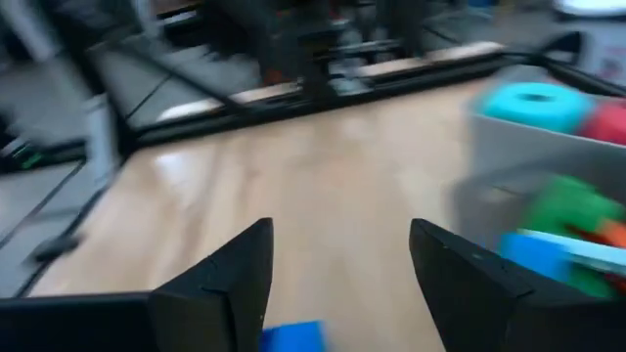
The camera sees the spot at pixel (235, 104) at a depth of 21.8 inches.
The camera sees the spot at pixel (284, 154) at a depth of 18.5 inches.
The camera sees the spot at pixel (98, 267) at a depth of 13.7 inches.
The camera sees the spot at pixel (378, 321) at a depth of 9.6 inches.
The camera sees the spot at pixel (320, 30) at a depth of 18.8 inches.
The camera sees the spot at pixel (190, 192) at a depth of 17.1 inches.
